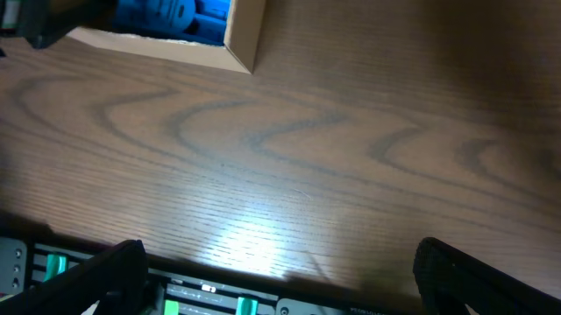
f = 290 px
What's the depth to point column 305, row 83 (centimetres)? 31.5 centimetres from the camera.
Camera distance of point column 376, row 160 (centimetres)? I'd say 31.3 centimetres.
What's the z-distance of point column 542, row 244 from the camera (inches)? About 11.8 inches from the camera.
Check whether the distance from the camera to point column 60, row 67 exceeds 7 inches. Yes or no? Yes.
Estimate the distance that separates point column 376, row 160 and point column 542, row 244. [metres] roughly 0.195 metres
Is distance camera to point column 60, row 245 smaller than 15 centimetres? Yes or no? No.
